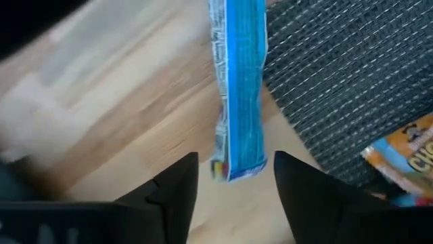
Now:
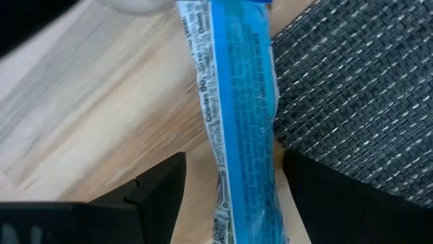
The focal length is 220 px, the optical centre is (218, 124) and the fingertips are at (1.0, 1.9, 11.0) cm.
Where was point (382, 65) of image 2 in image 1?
[345, 33]
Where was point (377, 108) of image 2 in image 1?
[338, 65]
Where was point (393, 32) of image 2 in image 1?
[355, 8]
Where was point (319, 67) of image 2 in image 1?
[300, 32]
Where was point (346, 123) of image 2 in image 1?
[314, 75]
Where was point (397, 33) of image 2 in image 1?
[357, 10]
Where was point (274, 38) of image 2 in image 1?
[269, 7]
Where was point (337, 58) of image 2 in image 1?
[313, 26]
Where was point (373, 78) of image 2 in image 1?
[337, 43]
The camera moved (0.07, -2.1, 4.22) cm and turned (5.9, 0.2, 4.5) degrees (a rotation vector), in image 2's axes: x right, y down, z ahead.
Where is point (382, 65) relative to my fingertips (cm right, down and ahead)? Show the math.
Same point in image 1: (345, 33)
Lens distortion: small
With the camera's turn undone = (345, 33) rotated by (-5.9, -0.2, -4.5) degrees = (333, 50)
Parallax in x = 333 - 382 = -49 px
Pixels from centre = 333 - 218 = 115 px
Depth = (focal length · move right - pixels from centre · move ahead) / parallax = (220 · 0.07 - 115 · 4.22) / (-49) = (15.4 - 485.3) / (-49) = -469.9 / (-49) = 9.6 cm
Right of the camera ≈ 7.3 cm
Down from the camera ≈ -2.6 cm
From the fingertips = (right, down, depth) - fingertips = (7.3, -2.6, 9.6) - (1.0, 1.9, 11.0) = (6.3, -4.5, -1.4) cm
Would closing now pinch that exact spot? no
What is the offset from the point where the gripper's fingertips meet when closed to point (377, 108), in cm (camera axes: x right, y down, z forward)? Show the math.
Same point in image 1: (338, 65)
Lens distortion: small
With the camera's turn undone = (338, 65) rotated by (-5.9, -0.2, -4.5) degrees = (330, 80)
Parallax in x = 330 - 377 = -47 px
Pixels from centre = 330 - 218 = 112 px
Depth = (focal length · move right - pixels from centre · move ahead) / parallax = (220 · 0.07 - 112 · 4.22) / (-47) = (15.4 - 472.64) / (-47) = -457.24 / (-47) = 9.7 cm
Right of the camera = (x - centre x) · depth / focal length = (377 - 218) · 9.7 / 220 = 7.0 cm
Down from the camera = (y - centre y) · depth / focal length = (108 - 124) · 9.7 / 220 = -0.7 cm
From the fingertips = (right, down, depth) - fingertips = (7.0, -0.7, 9.7) - (1.0, 1.9, 11.0) = (6.0, -2.6, -1.3) cm
Would closing now pinch that exact spot? no
